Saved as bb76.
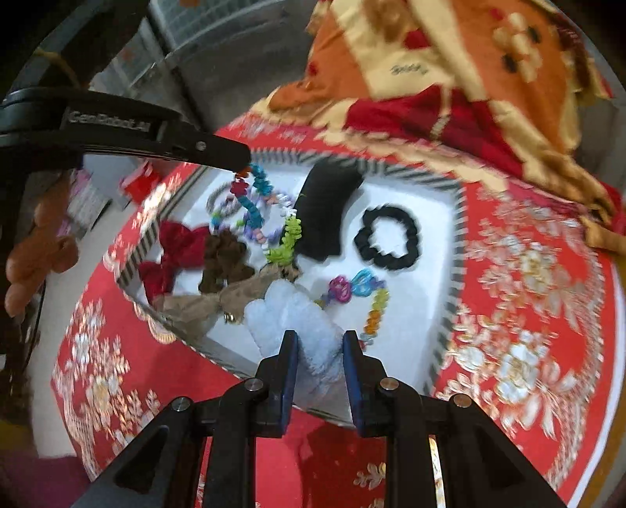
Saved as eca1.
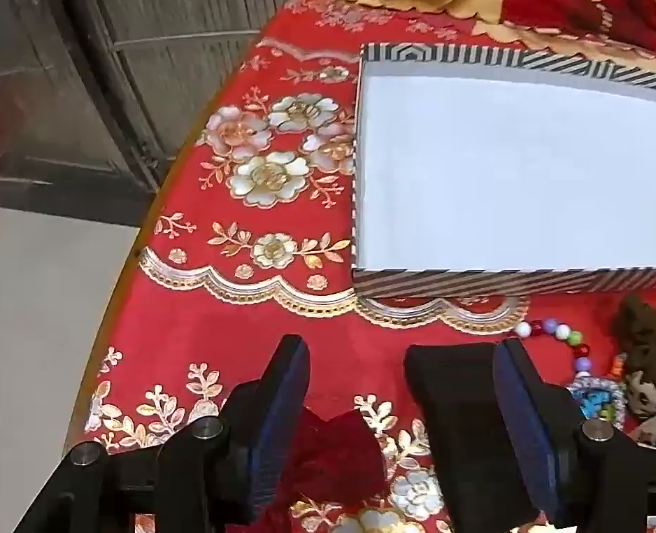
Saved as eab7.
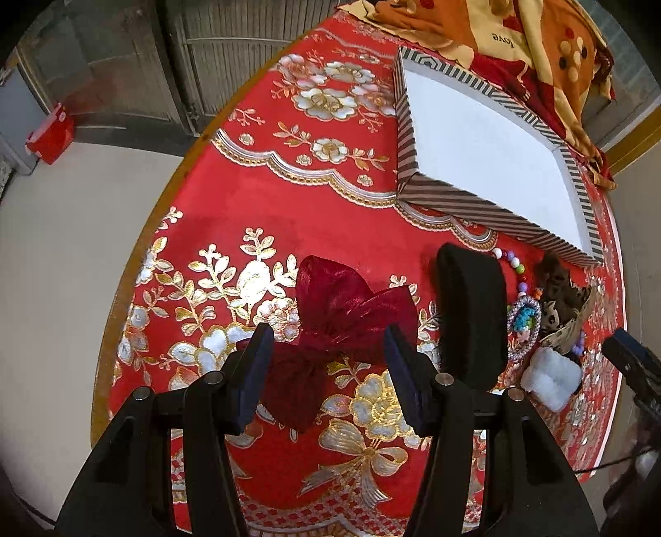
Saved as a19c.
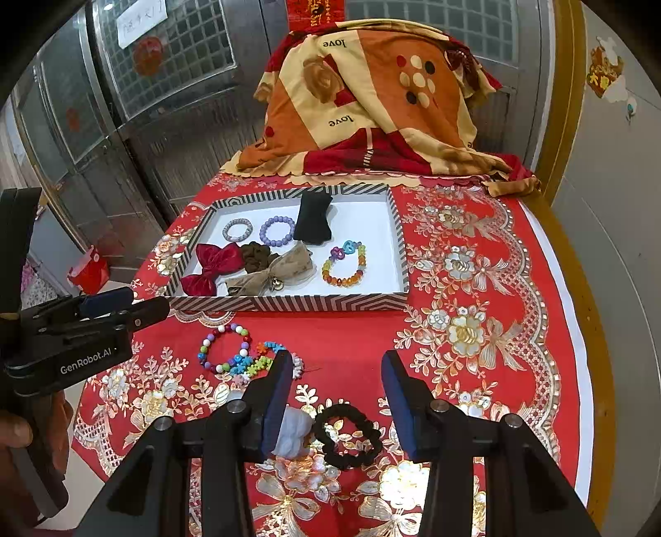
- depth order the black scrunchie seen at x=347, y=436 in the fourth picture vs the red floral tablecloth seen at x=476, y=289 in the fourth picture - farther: the red floral tablecloth
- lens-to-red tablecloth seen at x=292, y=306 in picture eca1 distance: 27 cm
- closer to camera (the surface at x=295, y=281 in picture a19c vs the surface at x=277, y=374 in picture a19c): the surface at x=277, y=374 in picture a19c
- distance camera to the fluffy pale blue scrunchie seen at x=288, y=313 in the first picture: 13 cm
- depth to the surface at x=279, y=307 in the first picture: 13 cm
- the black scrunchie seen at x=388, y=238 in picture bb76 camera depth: 21 cm
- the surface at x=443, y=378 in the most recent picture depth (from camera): 24 cm
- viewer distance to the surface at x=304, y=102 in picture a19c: 48 cm
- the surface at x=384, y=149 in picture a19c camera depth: 50 cm
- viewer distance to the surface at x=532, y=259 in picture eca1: 26 cm
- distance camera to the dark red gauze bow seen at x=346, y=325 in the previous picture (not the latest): 14 cm
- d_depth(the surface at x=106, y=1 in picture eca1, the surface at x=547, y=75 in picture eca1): 47 cm
